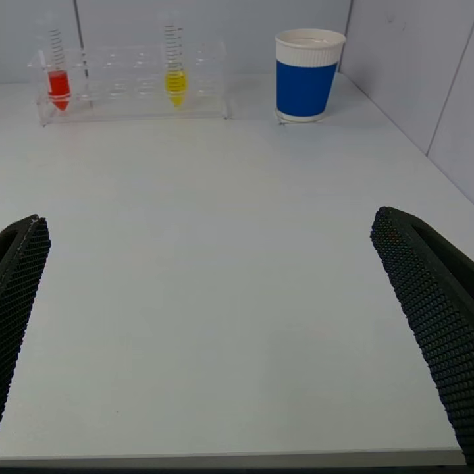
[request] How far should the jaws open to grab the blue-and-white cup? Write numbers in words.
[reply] sixty-three millimetres
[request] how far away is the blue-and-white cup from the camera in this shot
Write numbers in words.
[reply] four hundred fifty-six millimetres
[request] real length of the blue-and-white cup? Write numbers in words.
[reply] one hundred eleven millimetres
